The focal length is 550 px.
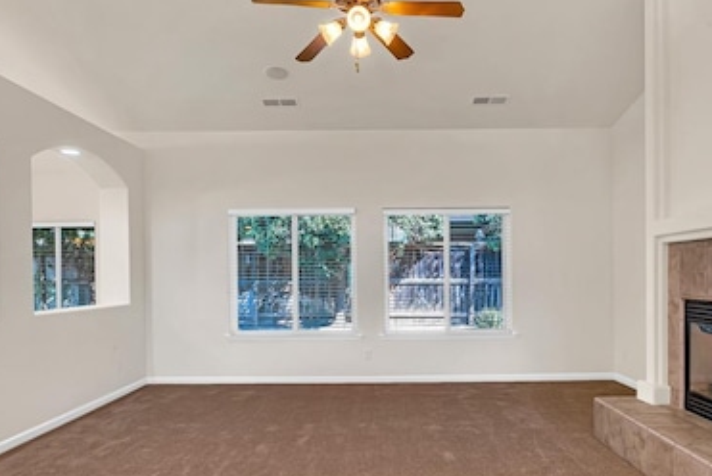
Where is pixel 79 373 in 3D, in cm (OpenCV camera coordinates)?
(-257, 127, 512)

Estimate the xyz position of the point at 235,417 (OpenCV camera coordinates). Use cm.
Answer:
(-111, 167, 499)

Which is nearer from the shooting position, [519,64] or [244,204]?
[519,64]

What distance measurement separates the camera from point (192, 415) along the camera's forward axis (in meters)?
5.06

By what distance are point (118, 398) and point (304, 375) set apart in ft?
6.65

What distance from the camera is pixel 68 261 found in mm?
7179

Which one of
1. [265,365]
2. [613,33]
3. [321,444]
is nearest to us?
[321,444]

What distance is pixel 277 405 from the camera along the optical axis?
5403 millimetres

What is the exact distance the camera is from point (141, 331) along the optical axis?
21.2ft

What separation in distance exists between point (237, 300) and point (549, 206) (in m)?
3.93

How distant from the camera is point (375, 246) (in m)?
6.61

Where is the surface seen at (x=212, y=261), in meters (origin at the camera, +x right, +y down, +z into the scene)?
(-1.72, 0.31, 6.67)

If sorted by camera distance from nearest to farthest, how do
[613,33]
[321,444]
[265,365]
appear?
[321,444] < [613,33] < [265,365]

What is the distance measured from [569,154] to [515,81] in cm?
139

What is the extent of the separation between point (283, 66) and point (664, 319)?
160 inches

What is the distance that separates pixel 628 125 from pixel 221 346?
5318mm

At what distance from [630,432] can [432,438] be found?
144 cm

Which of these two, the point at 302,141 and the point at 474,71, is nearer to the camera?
the point at 474,71

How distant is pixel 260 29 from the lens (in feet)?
16.6

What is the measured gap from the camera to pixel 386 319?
6.54 metres

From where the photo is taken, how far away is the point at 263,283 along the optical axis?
6721 mm

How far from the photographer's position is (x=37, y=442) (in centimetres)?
425

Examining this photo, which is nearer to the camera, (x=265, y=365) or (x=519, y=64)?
(x=519, y=64)
